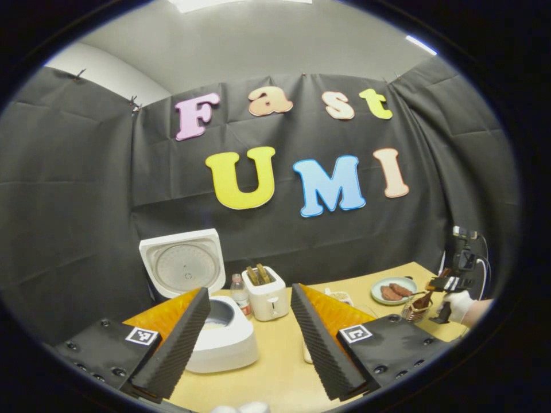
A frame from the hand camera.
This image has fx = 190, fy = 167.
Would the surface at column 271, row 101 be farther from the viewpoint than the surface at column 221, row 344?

yes

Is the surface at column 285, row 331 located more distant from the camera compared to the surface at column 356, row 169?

no

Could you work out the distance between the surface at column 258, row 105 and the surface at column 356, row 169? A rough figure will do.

about 68 centimetres

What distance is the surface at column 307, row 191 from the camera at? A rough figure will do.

about 90 centimetres

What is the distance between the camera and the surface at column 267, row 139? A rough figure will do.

about 90 centimetres

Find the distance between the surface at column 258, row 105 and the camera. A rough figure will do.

about 91 centimetres

